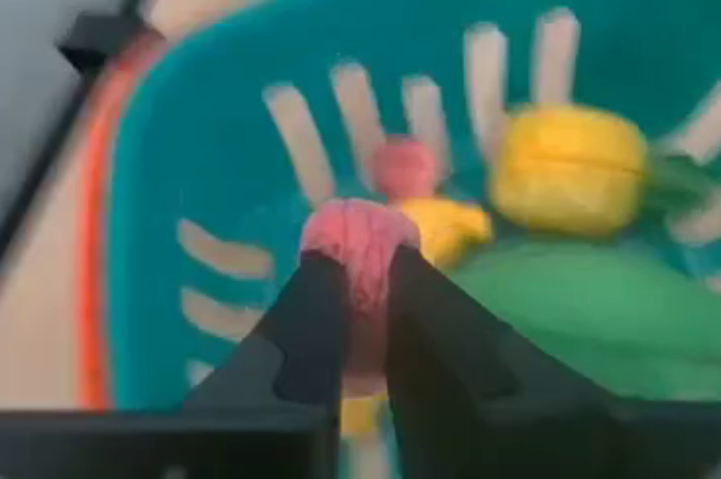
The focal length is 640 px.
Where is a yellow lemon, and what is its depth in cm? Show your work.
Location: (568, 171)
Opposite edges: (498, 160), (646, 179)
Span in pixels = sqrt((646 - 498)^2 + (179 - 160)^2) = 149 px
True span ≈ 5.1 cm
Distance = focal length * true span / span in pixels = 640 * 5.1 / 149 = 21.9 cm
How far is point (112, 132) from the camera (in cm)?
20.5
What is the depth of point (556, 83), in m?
0.24
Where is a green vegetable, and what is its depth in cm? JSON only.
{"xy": [604, 313], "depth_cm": 19.8}
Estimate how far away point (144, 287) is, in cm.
20.1
